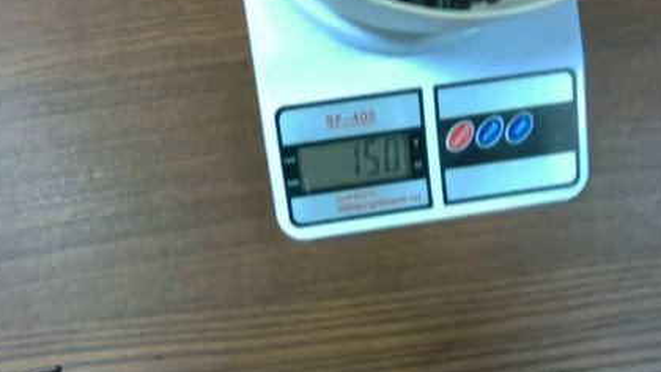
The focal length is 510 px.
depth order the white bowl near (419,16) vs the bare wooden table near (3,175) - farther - The bare wooden table.
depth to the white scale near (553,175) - 24.8 centimetres.
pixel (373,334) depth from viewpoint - 25.7 centimetres.
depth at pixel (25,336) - 24.3 centimetres.
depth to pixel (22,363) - 24.3 centimetres.
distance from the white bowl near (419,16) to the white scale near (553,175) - 13.0 centimetres.
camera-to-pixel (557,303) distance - 26.5 centimetres.
